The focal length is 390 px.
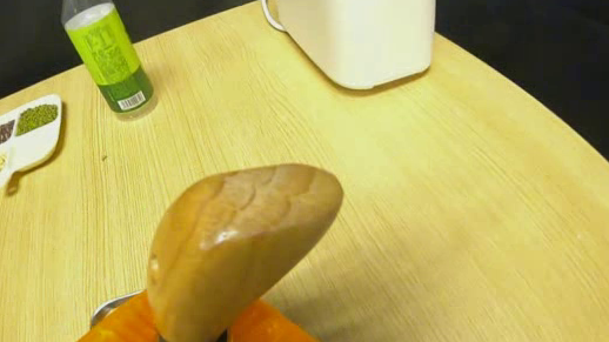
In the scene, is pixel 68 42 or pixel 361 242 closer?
pixel 361 242

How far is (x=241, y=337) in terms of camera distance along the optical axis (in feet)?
0.35

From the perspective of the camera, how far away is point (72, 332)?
0.22 metres

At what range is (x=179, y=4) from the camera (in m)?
0.53

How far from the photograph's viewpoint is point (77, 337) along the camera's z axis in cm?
21.9

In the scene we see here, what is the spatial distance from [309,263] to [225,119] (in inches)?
7.60

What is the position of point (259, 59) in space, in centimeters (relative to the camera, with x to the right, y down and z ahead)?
(-5.1, -15.2, 43.5)

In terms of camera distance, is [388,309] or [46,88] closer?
[388,309]

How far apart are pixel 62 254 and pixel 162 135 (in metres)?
0.17

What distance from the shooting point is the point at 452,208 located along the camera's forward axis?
27.0 centimetres

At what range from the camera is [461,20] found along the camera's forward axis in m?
0.65

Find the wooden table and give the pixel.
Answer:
[433, 203]

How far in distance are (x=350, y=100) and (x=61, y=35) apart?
47.2 cm

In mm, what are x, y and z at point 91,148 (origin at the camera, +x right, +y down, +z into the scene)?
(-230, -23, 362)

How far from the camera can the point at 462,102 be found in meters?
0.34

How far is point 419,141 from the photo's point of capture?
12.51 inches

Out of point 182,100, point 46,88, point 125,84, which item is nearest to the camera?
point 125,84

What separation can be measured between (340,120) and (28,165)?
342mm
